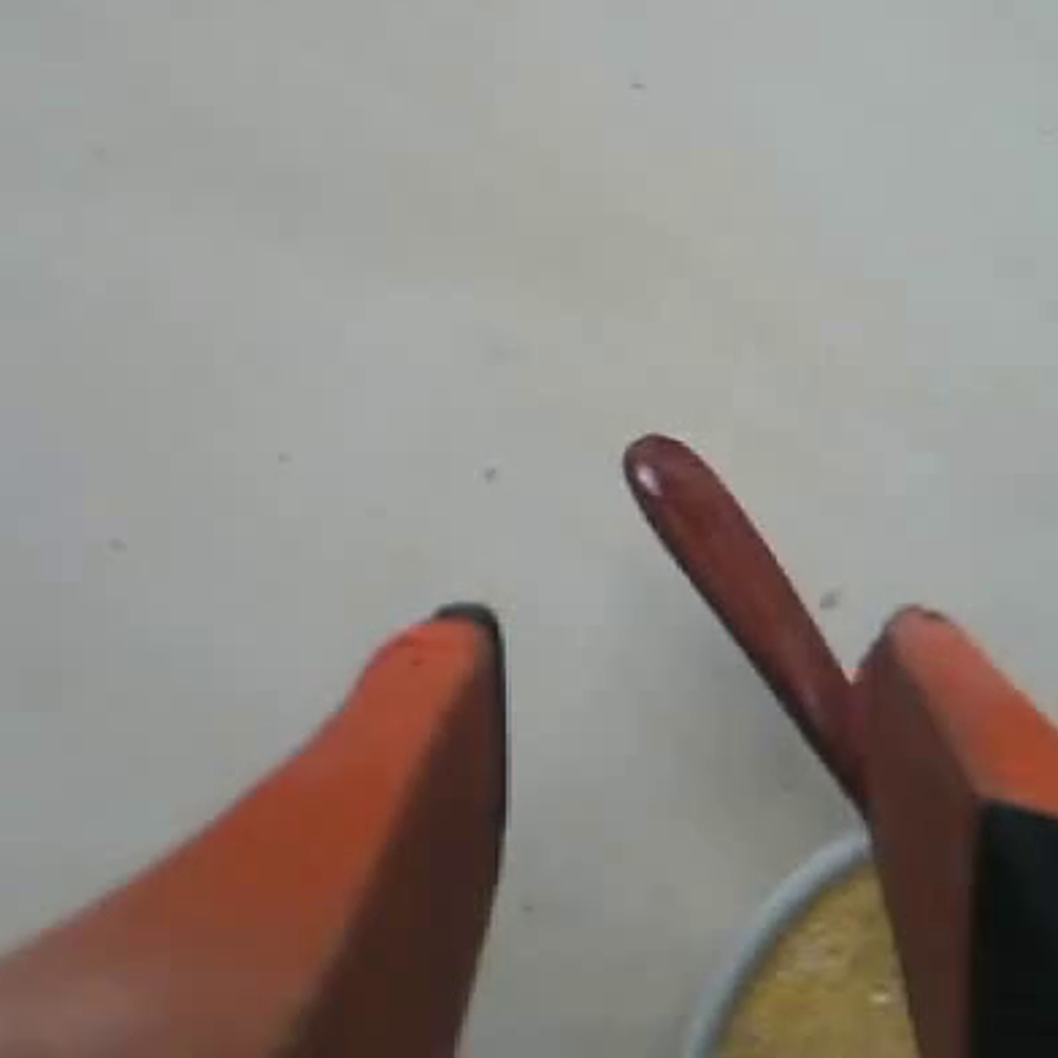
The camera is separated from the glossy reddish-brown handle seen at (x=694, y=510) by 22.0cm.
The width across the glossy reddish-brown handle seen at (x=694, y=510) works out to 1.4cm.
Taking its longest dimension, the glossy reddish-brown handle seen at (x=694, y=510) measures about 6.1cm.
